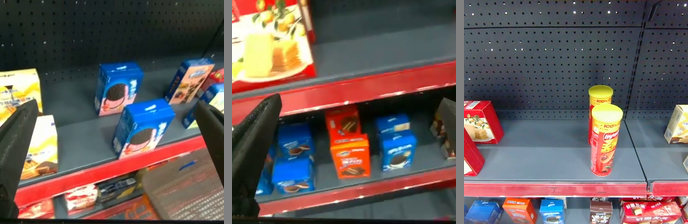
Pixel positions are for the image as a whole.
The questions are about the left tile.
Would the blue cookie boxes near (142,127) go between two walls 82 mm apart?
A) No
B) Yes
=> A
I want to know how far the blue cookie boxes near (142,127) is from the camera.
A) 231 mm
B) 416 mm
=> B
